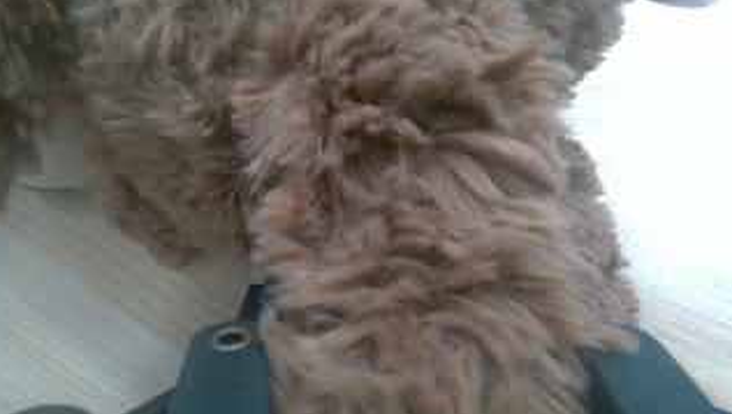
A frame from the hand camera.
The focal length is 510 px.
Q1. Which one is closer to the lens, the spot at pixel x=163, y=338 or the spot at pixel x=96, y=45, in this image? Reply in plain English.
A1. Depth-wise, of the spot at pixel x=163, y=338 and the spot at pixel x=96, y=45, the nearer is the spot at pixel x=96, y=45.

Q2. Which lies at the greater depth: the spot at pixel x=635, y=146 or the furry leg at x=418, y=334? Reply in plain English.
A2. Ranking the spot at pixel x=635, y=146 and the furry leg at x=418, y=334 by depth, the farther comes out as the spot at pixel x=635, y=146.

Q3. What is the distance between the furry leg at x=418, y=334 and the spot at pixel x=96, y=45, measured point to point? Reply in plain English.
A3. The estimated distance from the spot at pixel x=96, y=45 to the furry leg at x=418, y=334 is 73 mm.

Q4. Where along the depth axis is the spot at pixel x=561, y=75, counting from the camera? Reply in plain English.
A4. The depth of the spot at pixel x=561, y=75 is 77 mm.

